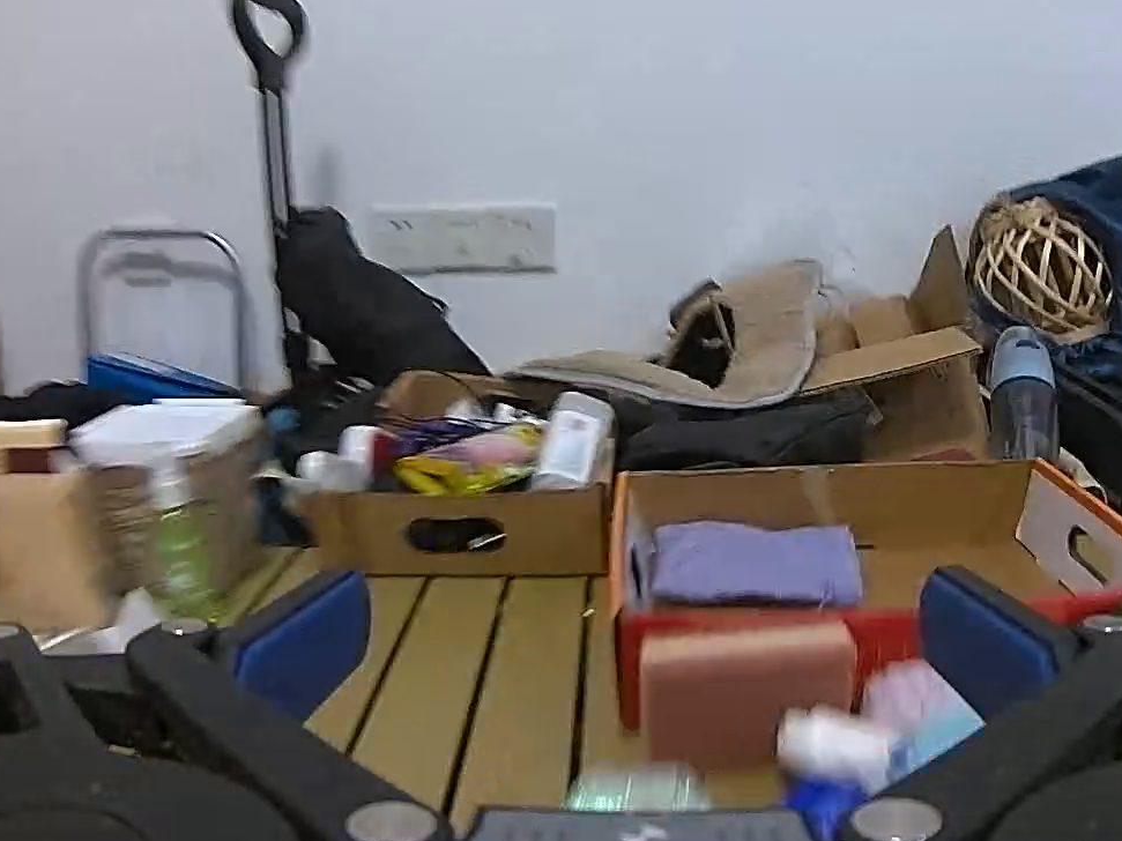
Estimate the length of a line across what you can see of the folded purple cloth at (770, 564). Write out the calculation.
True span ≈ 13.8 cm
Edge pixels: (651, 562), (861, 566)
Span in pixels = √((861 − 651)² + (566 − 562)²) = 210 px
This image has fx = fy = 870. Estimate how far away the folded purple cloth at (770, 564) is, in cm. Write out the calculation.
Distance = focal length × true span ÷ span in pixels = 870 × 13.8 ÷ 210 = 57.2 cm
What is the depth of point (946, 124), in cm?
111.9
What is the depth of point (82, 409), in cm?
88.5
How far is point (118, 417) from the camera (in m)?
0.549
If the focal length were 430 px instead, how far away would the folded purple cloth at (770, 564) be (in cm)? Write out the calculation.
Distance = focal length × true span ÷ span in pixels = 430 × 13.8 ÷ 210 = 28.3 cm
